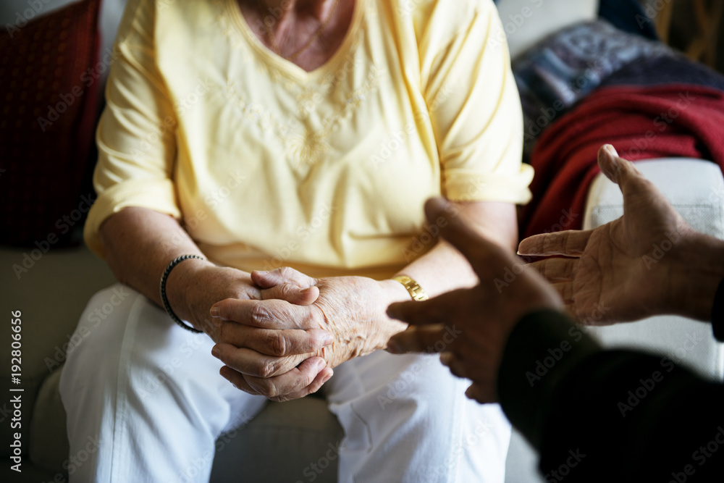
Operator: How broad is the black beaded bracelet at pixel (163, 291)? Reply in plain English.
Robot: It's about 0.058 m across.
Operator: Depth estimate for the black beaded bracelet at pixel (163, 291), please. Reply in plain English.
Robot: I'd estimate 0.732 m.
